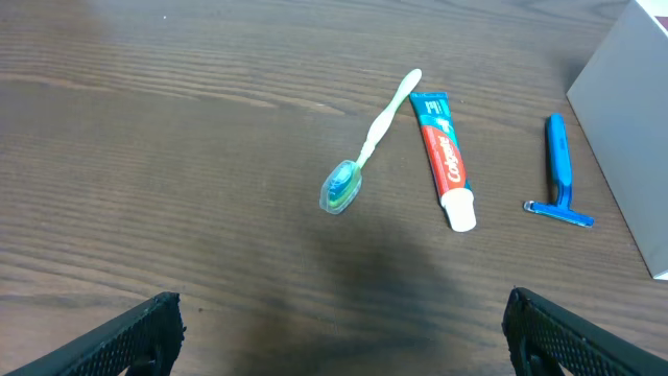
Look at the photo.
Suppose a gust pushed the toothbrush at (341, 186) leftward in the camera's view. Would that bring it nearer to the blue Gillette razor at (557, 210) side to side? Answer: no
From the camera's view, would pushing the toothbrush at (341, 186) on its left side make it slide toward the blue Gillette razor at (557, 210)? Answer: yes
